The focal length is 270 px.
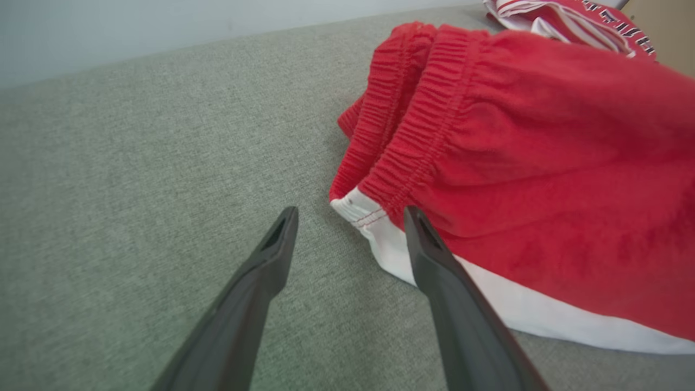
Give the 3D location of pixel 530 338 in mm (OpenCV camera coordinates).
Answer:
(90, 73, 124)

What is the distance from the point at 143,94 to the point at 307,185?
0.123 m

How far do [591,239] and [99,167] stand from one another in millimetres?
242

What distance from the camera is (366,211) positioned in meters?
0.110

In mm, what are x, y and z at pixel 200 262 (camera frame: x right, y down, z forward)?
(-62, 32, 112)

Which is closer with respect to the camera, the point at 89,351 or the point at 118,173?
the point at 89,351

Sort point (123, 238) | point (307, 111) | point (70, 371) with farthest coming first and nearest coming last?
point (307, 111)
point (123, 238)
point (70, 371)

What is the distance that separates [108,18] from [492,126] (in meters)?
0.368

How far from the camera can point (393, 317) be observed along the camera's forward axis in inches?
4.53

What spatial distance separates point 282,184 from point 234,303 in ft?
0.258

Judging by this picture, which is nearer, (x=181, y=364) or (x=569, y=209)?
(x=181, y=364)

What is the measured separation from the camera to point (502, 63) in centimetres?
9.3

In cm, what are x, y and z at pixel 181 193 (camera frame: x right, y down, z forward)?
(-8.0, 0.3, 12.7)

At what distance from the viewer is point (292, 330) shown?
0.105 m

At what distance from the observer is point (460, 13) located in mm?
320

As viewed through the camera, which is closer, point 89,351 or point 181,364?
point 181,364

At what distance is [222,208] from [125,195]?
46 mm

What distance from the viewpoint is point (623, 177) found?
115 millimetres

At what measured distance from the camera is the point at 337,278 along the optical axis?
119 millimetres

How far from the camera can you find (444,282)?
70mm

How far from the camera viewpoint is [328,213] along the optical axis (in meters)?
0.134

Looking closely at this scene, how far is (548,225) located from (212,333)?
0.140 m

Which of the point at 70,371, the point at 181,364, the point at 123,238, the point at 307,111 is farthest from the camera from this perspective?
the point at 307,111
